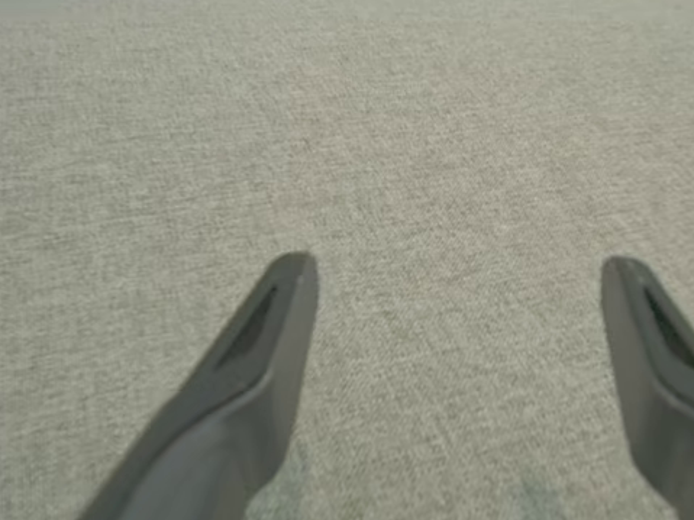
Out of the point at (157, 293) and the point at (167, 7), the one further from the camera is the point at (167, 7).
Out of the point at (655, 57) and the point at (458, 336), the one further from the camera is the point at (655, 57).
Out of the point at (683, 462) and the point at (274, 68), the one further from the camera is the point at (274, 68).
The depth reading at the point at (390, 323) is 15.5 centimeters.
